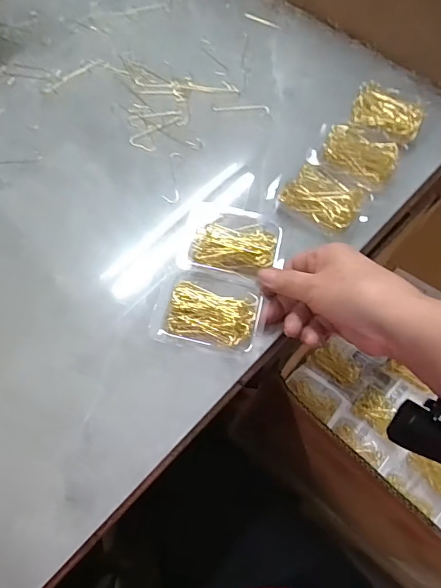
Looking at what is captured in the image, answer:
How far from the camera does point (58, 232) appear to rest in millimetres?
398

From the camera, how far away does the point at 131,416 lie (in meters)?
0.320

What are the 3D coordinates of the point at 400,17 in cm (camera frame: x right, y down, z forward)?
(19.5, -30.1, 51.5)

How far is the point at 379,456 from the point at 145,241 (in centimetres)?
42.2

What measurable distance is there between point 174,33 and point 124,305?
37.5 cm

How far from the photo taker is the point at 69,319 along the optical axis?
14.10 inches

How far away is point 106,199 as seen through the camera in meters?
0.423

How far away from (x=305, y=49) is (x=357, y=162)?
0.194 metres

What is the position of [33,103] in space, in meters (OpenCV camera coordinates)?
(-0.213, -0.212, 0.480)

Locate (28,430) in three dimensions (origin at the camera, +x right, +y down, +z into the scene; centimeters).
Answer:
(-15.6, 11.1, 31.5)

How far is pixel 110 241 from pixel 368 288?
235 mm

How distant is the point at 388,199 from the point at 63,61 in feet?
1.314

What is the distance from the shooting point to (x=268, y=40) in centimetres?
54.6

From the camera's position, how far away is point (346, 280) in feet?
0.986

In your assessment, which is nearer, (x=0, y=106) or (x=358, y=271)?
(x=358, y=271)

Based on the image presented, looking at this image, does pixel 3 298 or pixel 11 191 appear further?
pixel 11 191

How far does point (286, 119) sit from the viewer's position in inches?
19.19

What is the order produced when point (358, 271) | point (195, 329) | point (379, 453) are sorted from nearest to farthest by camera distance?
point (358, 271) < point (195, 329) < point (379, 453)

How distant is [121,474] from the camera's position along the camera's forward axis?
0.980 feet

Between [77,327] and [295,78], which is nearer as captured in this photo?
[77,327]

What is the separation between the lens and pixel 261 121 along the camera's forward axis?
484mm

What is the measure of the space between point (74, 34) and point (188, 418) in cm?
49.1

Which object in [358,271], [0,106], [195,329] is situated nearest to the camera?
[358,271]
